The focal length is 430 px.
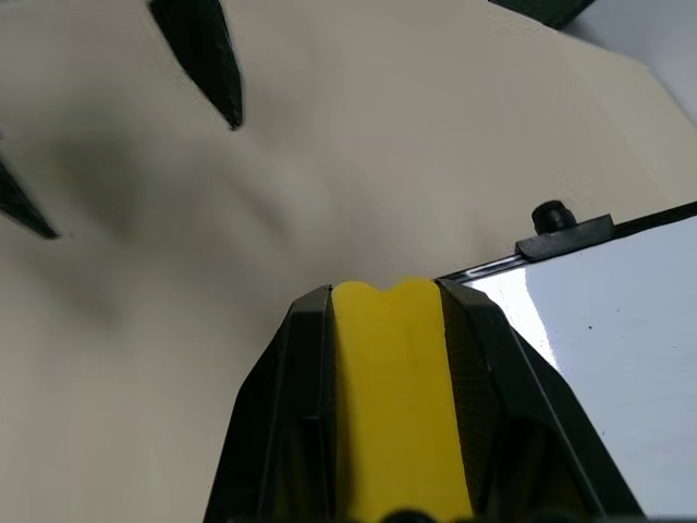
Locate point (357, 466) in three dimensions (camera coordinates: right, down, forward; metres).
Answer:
(0.003, 0.036, 0.075)

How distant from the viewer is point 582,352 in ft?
0.43

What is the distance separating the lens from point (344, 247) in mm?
203

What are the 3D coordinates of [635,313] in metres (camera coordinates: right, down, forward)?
(0.090, 0.016, 0.132)

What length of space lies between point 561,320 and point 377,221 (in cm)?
10.6

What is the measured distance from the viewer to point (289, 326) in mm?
83

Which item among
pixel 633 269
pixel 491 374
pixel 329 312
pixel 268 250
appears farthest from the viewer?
pixel 268 250

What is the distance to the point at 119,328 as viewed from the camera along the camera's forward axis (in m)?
0.14

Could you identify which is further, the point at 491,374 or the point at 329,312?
the point at 329,312

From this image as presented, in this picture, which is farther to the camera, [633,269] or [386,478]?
[633,269]

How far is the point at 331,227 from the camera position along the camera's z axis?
0.675 feet

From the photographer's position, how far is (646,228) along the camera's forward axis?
14.0 centimetres

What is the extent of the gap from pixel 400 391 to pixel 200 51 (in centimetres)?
12.0

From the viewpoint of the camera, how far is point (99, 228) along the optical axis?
0.16 metres

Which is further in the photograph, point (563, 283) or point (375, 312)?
point (563, 283)

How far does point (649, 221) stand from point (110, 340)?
18.3 centimetres

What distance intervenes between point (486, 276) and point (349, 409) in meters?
0.08

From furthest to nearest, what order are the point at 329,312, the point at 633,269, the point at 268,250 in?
the point at 268,250, the point at 633,269, the point at 329,312

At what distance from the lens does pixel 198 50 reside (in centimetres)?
13.6

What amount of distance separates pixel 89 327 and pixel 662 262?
0.613 ft

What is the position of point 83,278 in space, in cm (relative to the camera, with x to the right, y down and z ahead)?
(-9.0, 0.6, 14.7)

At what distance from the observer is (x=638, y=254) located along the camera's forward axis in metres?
0.14

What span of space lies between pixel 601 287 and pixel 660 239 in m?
0.03
